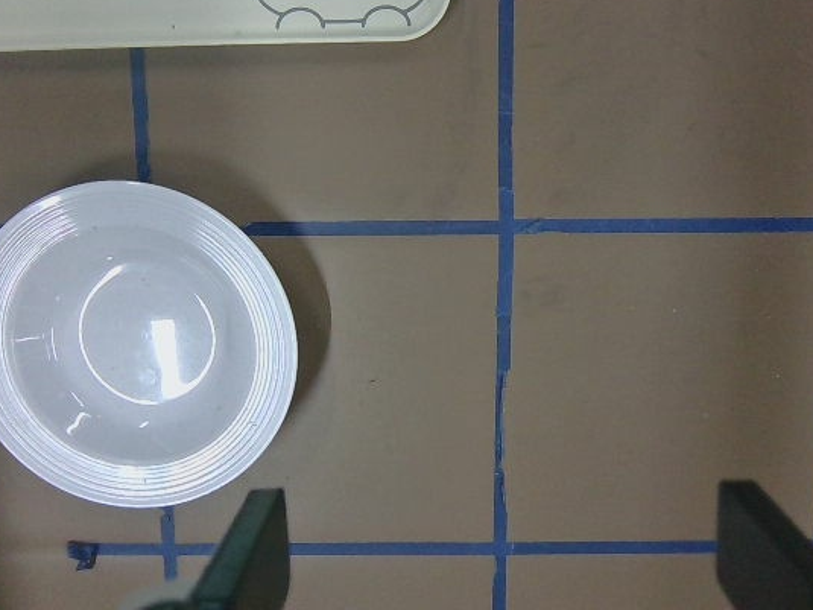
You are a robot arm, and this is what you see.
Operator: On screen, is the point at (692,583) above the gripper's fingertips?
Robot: No.
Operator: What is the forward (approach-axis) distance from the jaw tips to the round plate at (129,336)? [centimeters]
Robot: 32.9 cm.
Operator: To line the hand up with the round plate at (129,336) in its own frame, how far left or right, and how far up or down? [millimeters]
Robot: 233 mm to the left, 37 mm down.
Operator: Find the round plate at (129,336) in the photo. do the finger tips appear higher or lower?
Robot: Lower.
